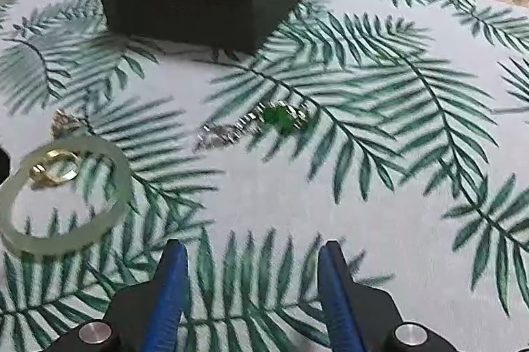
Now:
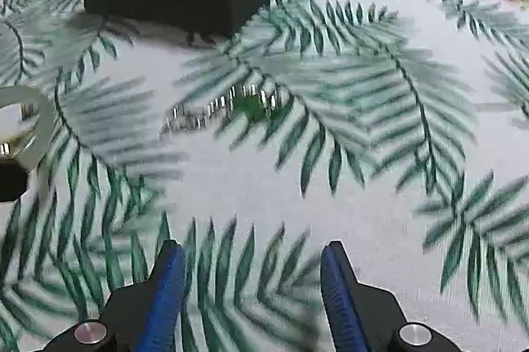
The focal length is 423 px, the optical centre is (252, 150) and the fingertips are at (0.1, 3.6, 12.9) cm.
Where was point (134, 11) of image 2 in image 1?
[157, 30]
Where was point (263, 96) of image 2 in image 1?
[291, 110]
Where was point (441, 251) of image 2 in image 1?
[470, 252]
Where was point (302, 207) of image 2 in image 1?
[336, 215]
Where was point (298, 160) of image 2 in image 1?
[329, 170]
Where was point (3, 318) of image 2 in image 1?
[46, 335]
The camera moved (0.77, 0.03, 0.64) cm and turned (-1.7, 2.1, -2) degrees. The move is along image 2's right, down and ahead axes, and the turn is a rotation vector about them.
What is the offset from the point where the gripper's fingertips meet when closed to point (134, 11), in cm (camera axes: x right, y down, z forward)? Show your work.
Same point in image 1: (157, 30)
Lens distortion: too large to triangulate
Depth by eye ≈ 27.4 cm
Right of the camera ≈ -8.2 cm
Down from the camera ≈ -9.7 cm
From the fingertips = (right, down, depth) - fingertips = (-8.2, -9.7, 27.4) - (0.1, 3.6, 12.9) = (-8.3, -13.3, 14.5) cm
Is that point where the fingertips would close? no
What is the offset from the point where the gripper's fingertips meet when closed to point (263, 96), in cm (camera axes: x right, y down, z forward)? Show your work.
Same point in image 1: (291, 110)
Lens distortion: small
Without the rotation = (291, 110) rotated by (1.7, -2.1, 2) degrees = (277, 99)
Shift in x = 277 - 263 = 14 px
Pixels from centre = 277 - 252 = 25 px
Depth = (focal length · move right - pixels from centre · move ahead) / shift = (423 · 0.77 - 25 · 0.64) / 14 = (325.71 - 16) / 14 = 309.71 / 14 = 22.1 cm
Right of the camera = (x - centre x) · depth / focal length = (263 - 252) · 22.1 / 423 = 0.6 cm
Down from the camera = (y - centre y) · depth / focal length = (96 - 150) · 22.1 / 423 = -2.8 cm
From the fingertips = (right, down, depth) - fingertips = (0.6, -2.8, 22.1) - (0.1, 3.6, 12.9) = (0.5, -6.4, 9.2) cm
Is that point where the fingertips would close? no
